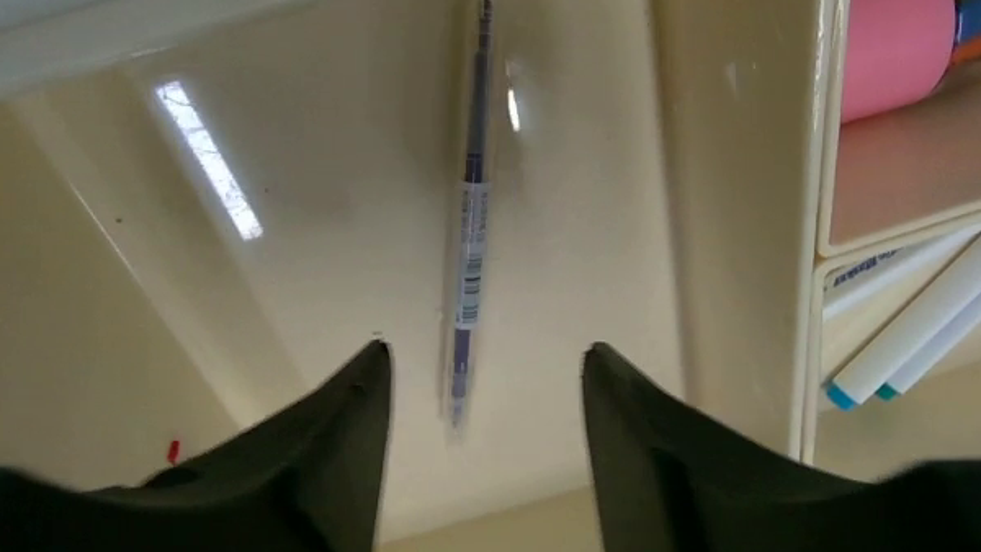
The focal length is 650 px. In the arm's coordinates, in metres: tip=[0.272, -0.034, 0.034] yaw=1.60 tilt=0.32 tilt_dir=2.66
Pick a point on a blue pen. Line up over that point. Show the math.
Blue pen: pixel (474, 180)
Spot straight below the gripper: (461, 250)
Offset right in the image: about 0.005 m
Offset up in the image: about 0.023 m
Image right, in the arm's axes = (cos(yaw), sin(yaw)) = (cos(1.60), sin(1.60)) = (-0.029, 1.000)
Image up, in the arm's axes = (-sin(yaw), cos(yaw)) = (-1.000, -0.029)
Move = offset right * image right + offset up * image up = 0.005 * (-0.029, 1.000) + 0.023 * (-1.000, -0.029) = (-0.023, 0.004) m
New position = tip + move = (0.272, -0.034) + (-0.023, 0.004) = (0.249, -0.030) m
Distance to move = sqrt((-0.023)^2 + 0.004^2) = 0.023 m
Lined up already (within 0.02 m)? 0.023 >= 0.02, so no
